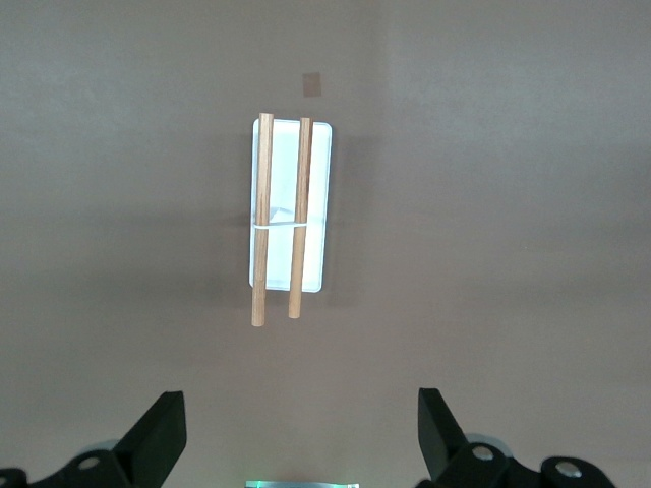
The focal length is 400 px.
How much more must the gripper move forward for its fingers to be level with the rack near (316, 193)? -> 15.6 in
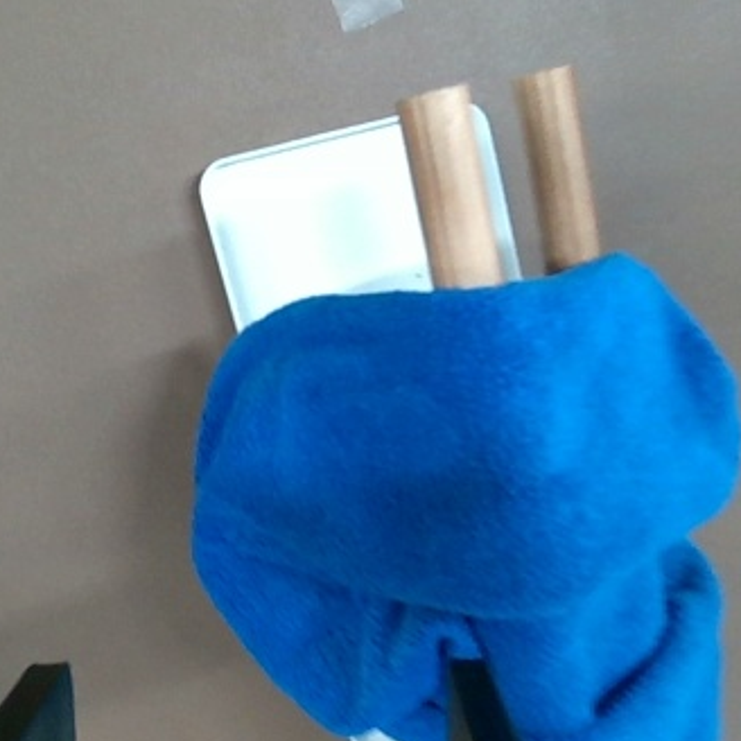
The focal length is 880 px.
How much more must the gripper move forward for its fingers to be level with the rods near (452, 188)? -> 0.8 in
